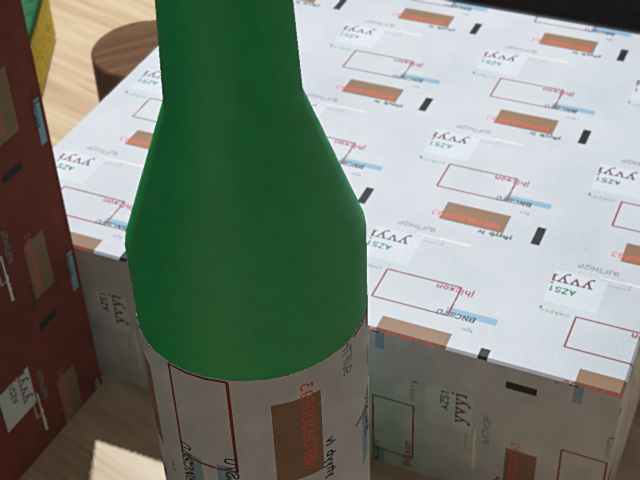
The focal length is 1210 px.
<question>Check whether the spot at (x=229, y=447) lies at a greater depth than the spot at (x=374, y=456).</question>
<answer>no</answer>
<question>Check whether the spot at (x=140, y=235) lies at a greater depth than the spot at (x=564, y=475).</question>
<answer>no</answer>
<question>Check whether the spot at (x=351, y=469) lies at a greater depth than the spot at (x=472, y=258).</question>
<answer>no</answer>
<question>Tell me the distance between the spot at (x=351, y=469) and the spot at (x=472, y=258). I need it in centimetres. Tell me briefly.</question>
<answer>Best guess: 10.0 cm.</answer>
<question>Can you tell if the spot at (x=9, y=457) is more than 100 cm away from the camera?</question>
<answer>no</answer>
